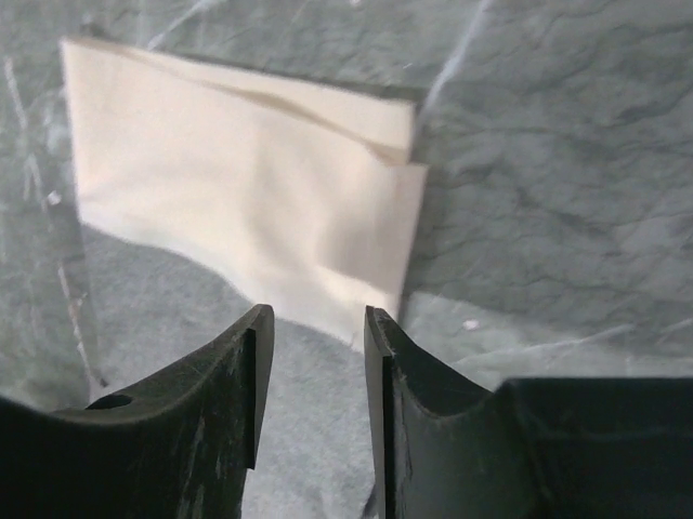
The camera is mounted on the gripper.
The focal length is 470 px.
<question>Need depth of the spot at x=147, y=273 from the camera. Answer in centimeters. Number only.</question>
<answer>21.6</answer>
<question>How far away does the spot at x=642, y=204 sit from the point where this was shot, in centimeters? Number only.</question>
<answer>12.4</answer>
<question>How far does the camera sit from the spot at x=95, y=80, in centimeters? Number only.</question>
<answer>18.2</answer>
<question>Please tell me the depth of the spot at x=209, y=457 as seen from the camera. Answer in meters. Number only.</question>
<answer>0.082</answer>
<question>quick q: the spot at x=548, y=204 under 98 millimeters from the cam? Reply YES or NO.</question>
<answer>NO</answer>
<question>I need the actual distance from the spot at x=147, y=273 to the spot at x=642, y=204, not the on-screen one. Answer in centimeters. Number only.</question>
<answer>19.5</answer>
